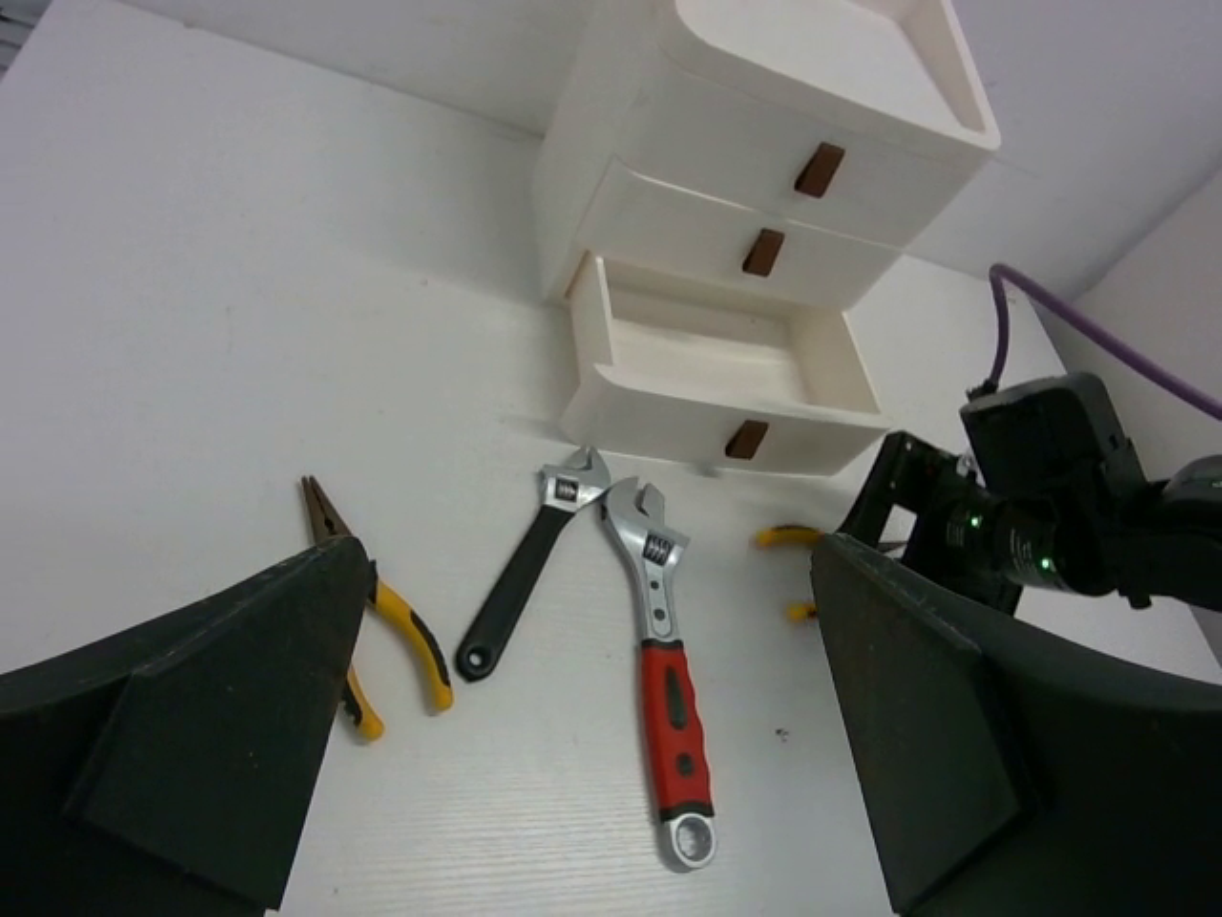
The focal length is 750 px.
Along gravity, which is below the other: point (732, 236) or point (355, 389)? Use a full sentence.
Of point (732, 236) and point (355, 389), point (355, 389) is lower.
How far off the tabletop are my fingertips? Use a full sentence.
The tool tip's height over the tabletop is 0.293 m.
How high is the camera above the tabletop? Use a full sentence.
The lens's height over the tabletop is 0.418 m.
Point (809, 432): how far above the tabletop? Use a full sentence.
Relative to the tabletop, the height of point (809, 432) is 0.057 m.
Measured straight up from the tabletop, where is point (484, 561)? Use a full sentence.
Measured up from the tabletop, point (484, 561) is at 0.000 m.
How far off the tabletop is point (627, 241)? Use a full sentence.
Point (627, 241) is 0.088 m above the tabletop.
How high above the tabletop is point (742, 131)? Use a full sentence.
Point (742, 131) is 0.195 m above the tabletop.
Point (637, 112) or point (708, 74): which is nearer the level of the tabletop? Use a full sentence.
The one that's lower is point (637, 112).
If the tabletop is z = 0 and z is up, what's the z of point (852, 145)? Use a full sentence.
Point (852, 145) is 0.210 m above the tabletop.
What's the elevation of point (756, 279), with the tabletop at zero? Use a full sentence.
Point (756, 279) is 0.084 m above the tabletop.
